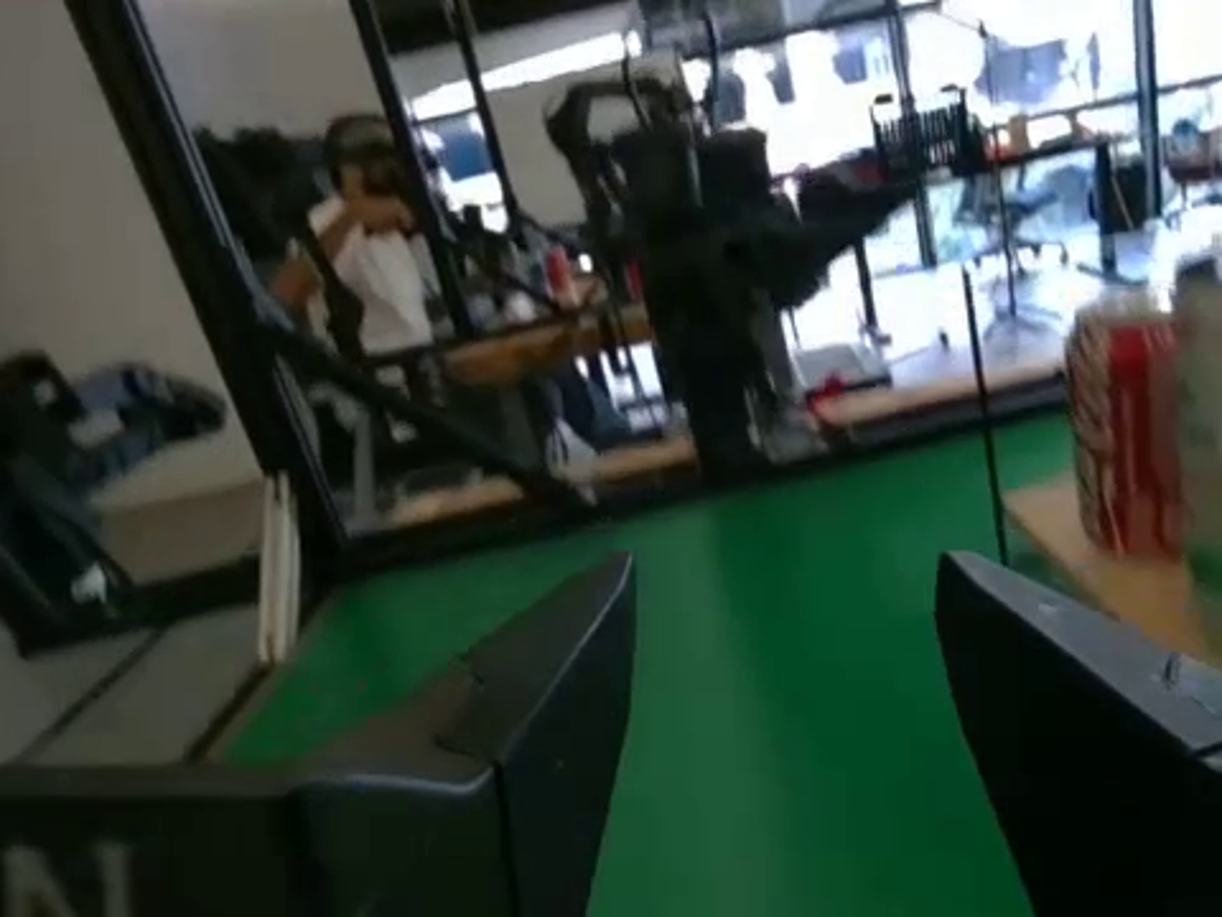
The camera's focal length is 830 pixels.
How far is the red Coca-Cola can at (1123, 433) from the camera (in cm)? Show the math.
Real span ≈ 12.4 cm
Opposite edges: (1119, 299), (1128, 554)
Apparent span = √((1128 − 1119)² + (554 − 299)²) = 255 px
Depth = focal length × real span ÷ apparent span = 830 × 12.4 ÷ 255 = 40.4 cm
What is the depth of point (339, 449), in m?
0.70
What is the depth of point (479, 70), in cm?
310.4
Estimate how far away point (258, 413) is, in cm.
62.7
